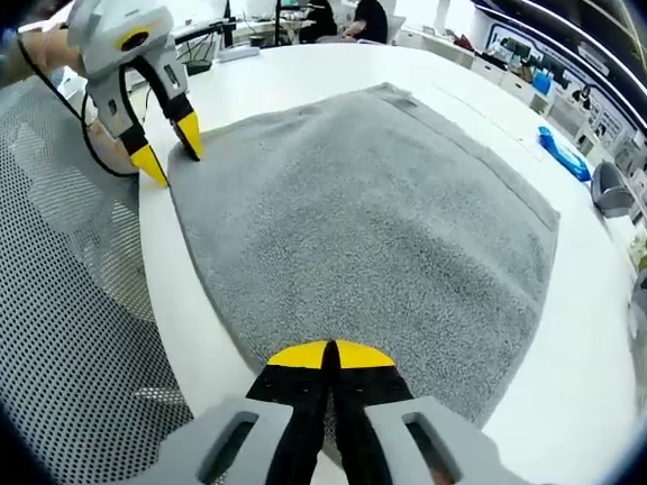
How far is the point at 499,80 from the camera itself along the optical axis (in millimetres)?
1508

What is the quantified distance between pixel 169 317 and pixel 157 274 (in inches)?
1.38

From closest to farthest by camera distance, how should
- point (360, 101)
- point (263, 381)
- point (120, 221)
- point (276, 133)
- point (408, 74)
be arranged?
1. point (263, 381)
2. point (120, 221)
3. point (276, 133)
4. point (360, 101)
5. point (408, 74)

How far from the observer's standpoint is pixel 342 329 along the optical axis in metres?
0.127

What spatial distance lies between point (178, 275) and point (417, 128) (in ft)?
0.993

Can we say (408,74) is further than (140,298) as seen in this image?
Yes

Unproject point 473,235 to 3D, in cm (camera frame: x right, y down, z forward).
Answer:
(12.4, -0.5, 16.9)

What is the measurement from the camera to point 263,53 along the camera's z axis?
49.2 cm

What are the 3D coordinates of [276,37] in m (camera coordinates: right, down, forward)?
(-0.394, -1.716, 1.413)

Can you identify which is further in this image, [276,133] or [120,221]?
[276,133]

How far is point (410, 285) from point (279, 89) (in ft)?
1.108

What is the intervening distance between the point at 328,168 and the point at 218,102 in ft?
0.765

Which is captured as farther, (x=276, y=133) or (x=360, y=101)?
(x=360, y=101)

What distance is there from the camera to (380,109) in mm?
283

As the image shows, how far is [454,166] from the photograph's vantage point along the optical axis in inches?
8.74

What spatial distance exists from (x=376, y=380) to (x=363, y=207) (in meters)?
0.129

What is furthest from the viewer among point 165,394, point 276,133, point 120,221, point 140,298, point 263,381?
point 276,133

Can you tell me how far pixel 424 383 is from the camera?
0.110 meters

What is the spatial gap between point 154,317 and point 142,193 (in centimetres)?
13.2

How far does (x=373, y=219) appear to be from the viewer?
0.171 m

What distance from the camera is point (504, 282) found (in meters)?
0.146

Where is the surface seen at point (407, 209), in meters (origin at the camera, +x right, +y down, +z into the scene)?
(0.066, -0.026, 0.178)

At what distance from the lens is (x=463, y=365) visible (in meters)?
0.114
